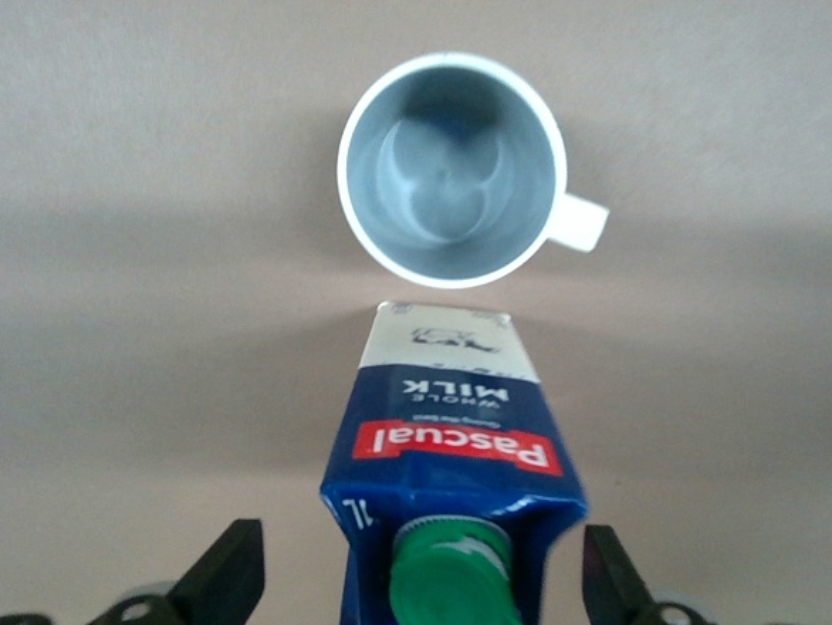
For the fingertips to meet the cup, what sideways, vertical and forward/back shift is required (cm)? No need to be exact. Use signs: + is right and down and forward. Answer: 1, -14, 14
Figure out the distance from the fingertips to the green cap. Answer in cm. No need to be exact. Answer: 4
